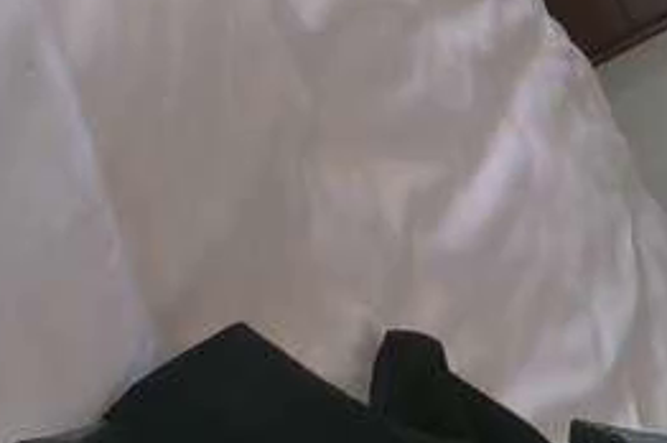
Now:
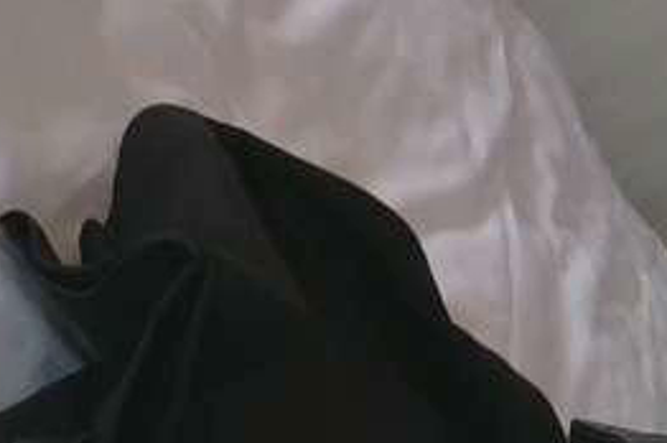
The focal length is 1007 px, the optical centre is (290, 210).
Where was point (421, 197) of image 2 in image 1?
[554, 402]
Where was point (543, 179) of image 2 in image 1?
[662, 374]
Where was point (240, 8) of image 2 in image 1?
[411, 215]
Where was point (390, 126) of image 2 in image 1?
[530, 326]
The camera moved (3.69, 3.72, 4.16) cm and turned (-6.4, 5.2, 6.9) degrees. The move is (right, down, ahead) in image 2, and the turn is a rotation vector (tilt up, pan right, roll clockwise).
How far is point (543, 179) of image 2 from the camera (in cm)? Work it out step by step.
Match in image 1: (662, 374)
Lens distortion: small
With the camera's turn undone = (662, 374) rotated by (6.4, -5.2, -6.9) degrees = (568, 219)
Parallax in y = 219 - 179 = 40 px
Pixels from centre = 219 - 210 = 9 px
Depth = (focal length * move down - pixels from centre * move ahead) / parallax = (1007 * 3.72 - 9 * 4.16) / 40 = (3746.04 - 37.44) / 40 = 3708.6 / 40 = 92.7 cm
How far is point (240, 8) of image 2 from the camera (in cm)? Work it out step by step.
Match in image 1: (411, 215)
Lens distortion: small
With the camera's turn undone = (411, 215) rotated by (6.4, -5.2, -6.9) degrees = (313, 94)
Parallax in y = 94 - 8 = 86 px
Pixels from centre = 94 - 210 = -116 px
Depth = (focal length * move down - pixels from centre * move ahead) / parallax = (1007 * 3.72 - (-116) * 4.16) / 86 = (3746.04 - (-482.56)) / 86 = 4228.6 / 86 = 49.2 cm
